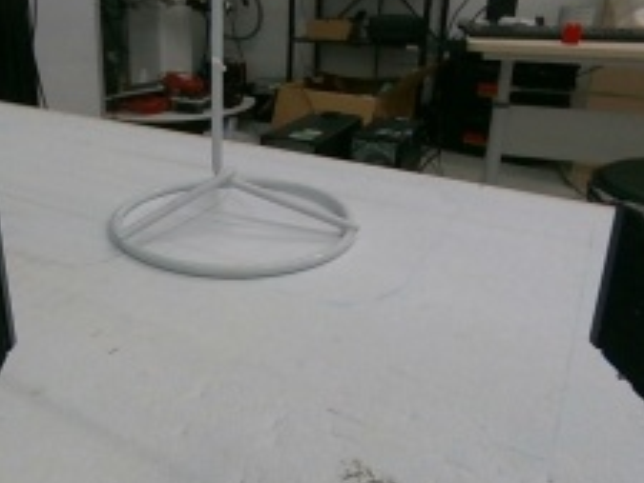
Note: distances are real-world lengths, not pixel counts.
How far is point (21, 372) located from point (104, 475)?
2.45 inches

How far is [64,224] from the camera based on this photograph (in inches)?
13.18

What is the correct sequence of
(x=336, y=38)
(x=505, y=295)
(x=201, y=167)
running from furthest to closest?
(x=336, y=38) > (x=201, y=167) > (x=505, y=295)

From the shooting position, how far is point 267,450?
0.191 metres

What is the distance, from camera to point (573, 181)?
2.506 metres

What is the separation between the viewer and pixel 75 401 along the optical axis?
202mm

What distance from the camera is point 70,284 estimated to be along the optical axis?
274 millimetres

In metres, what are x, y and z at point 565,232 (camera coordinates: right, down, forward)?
(0.132, -0.006, 0.366)

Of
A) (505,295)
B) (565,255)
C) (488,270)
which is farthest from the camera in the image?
(565,255)

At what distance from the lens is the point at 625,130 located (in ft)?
5.888

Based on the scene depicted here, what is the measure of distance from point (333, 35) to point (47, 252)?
3220 millimetres

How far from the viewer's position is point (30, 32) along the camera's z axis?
139.8 cm

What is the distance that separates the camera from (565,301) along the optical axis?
292 millimetres

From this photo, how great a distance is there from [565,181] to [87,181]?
2.389m

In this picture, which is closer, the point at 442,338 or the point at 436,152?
the point at 442,338

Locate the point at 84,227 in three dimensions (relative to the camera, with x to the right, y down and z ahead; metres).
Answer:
(-0.133, -0.008, 0.334)

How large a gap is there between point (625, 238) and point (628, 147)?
1.919 metres

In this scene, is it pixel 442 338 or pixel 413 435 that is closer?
pixel 413 435

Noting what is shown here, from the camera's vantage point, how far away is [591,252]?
34.3 centimetres

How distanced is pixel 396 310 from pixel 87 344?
0.129 meters

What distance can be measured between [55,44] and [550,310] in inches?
103.78

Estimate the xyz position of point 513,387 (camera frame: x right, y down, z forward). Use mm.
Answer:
(65, 50, 230)
